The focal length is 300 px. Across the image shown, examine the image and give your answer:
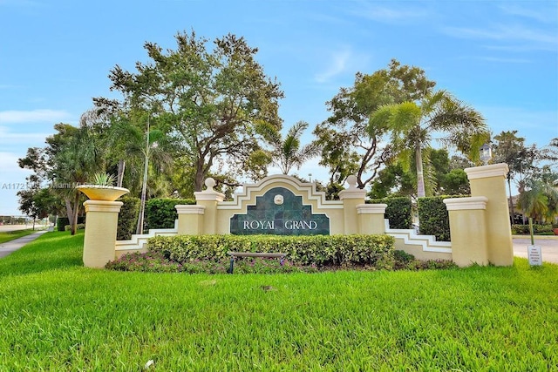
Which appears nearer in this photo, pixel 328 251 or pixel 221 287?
pixel 221 287

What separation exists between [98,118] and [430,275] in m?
20.4

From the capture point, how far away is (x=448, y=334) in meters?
2.85

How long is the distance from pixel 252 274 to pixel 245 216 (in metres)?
3.42

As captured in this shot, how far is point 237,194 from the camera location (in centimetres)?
927

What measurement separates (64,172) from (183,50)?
36.3 feet

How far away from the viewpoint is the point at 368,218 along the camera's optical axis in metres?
8.28

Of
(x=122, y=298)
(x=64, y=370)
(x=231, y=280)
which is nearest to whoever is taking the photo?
(x=64, y=370)

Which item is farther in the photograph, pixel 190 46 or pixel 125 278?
pixel 190 46

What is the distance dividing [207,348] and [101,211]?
18.9ft

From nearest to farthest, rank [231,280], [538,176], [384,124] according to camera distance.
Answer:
[231,280] → [384,124] → [538,176]

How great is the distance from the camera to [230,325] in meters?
3.11

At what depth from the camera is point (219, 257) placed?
282 inches

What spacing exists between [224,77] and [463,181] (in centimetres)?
2144

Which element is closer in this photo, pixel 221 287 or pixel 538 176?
pixel 221 287

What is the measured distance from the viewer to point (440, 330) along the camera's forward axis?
290cm

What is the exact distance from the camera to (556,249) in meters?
11.8

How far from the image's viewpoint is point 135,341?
2.80 m

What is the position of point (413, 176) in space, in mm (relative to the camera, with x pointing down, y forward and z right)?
(-544, 16828, 7636)

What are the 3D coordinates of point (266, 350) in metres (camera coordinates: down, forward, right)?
(1.44, 2.59, -0.11)

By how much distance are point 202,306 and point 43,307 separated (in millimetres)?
2052

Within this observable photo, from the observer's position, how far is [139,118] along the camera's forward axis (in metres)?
16.7

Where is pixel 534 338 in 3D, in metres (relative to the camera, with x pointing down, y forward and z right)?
(1.40, 2.73, 2.35)
